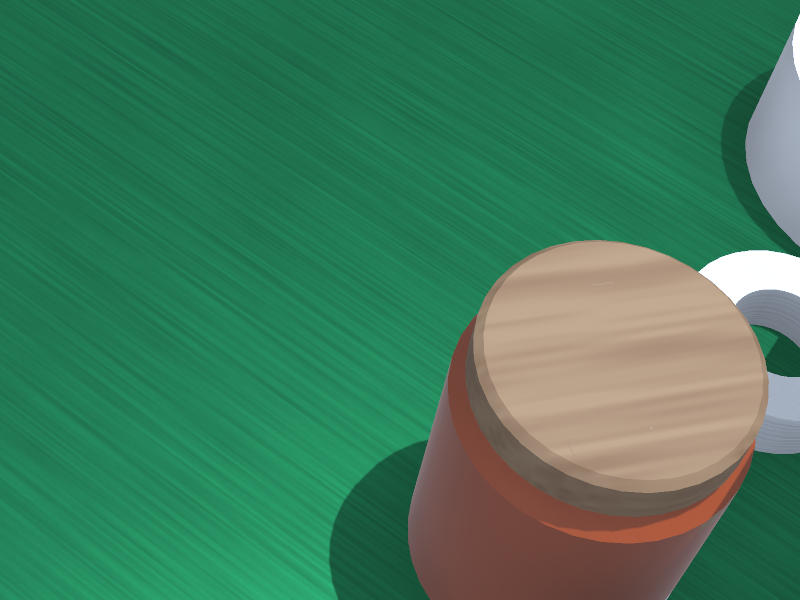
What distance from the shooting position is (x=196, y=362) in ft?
1.408

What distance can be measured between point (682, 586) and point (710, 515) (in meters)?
0.082

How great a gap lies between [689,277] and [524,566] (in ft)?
0.256

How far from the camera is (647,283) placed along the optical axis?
342 millimetres

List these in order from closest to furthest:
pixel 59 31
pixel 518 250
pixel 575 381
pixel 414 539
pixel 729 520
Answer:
pixel 575 381 < pixel 414 539 < pixel 729 520 < pixel 518 250 < pixel 59 31

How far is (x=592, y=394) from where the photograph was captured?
32.2cm

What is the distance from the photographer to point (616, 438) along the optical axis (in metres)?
0.316

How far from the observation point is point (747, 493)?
42.7cm

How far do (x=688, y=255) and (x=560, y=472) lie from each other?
18.3 centimetres

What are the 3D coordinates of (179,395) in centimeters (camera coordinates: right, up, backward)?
(-6.4, -2.8, -42.2)

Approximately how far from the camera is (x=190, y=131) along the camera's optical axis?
48.1 centimetres

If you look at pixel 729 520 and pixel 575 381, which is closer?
pixel 575 381

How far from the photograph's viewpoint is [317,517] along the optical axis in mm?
405

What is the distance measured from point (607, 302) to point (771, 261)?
0.136 m

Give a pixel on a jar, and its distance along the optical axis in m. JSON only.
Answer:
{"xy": [587, 430], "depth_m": 0.316}

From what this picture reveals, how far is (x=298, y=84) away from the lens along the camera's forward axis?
1.639 ft

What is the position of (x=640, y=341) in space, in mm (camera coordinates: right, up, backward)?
(55, -9, -332)

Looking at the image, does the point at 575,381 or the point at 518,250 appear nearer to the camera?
the point at 575,381
